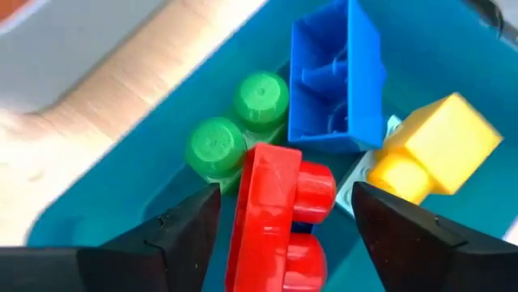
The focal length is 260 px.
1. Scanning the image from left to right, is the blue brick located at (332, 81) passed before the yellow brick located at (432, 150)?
yes
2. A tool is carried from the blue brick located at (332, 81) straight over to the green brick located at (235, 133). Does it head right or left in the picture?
left
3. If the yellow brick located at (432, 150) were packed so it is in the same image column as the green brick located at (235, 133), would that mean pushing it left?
yes
